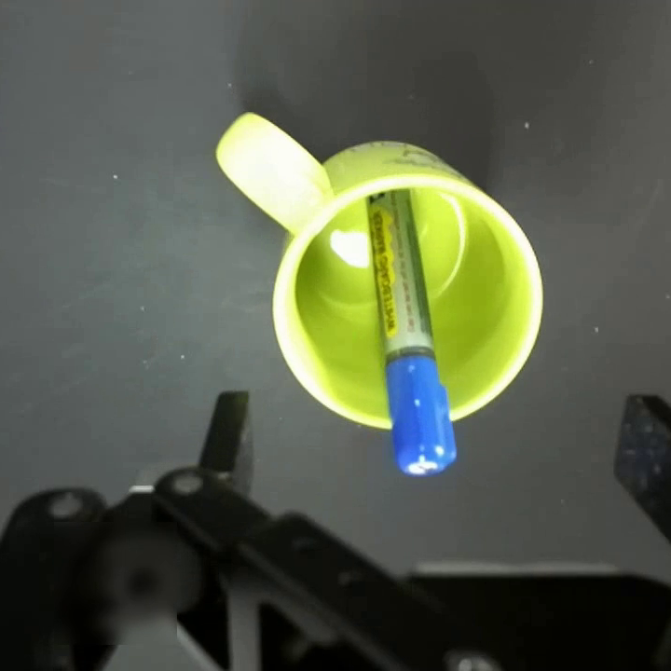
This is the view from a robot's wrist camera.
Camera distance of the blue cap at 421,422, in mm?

It's 220mm away.

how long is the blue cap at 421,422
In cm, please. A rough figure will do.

Roughly 4cm at its longest.

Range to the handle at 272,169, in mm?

It's roughly 230mm from the lens.

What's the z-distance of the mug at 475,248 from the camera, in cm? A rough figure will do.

It's roughly 28cm from the lens.

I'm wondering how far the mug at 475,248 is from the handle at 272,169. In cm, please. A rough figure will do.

It's about 10cm.

